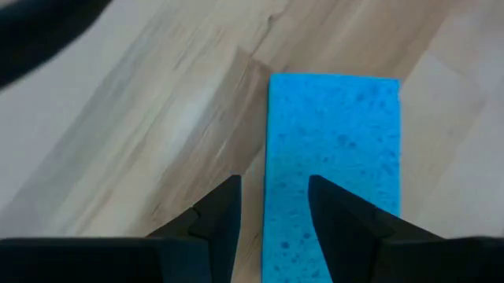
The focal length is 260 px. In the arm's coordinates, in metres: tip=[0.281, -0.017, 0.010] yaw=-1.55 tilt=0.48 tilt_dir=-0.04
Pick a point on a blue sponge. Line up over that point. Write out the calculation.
Blue sponge: pixel (335, 157)
Going straight down, the gripper lands at: (275, 187)
Offset right in the picture ≈ 0.027 m
Offset up in the picture ≈ 0.013 m
Picture right, in the arm's axes = (cos(yaw), sin(yaw)) = (cos(-1.55), sin(-1.55)) = (0.021, -1.000)
Picture up, in the arm's axes = (-sin(yaw), cos(yaw)) = (1.000, 0.021)
Move = offset right · picture right + offset up · picture up = 0.027 · (0.021, -1.000) + 0.013 · (1.000, 0.021) = (0.014, -0.027) m
Goal = tip + move = (0.281, -0.017) + (0.014, -0.027) = (0.295, -0.044) m
Length of the move = √(0.014² + (-0.027)²) = 0.030 m
Lined up already (within 0.02 m)? 0.030 ≥ 0.02, so no
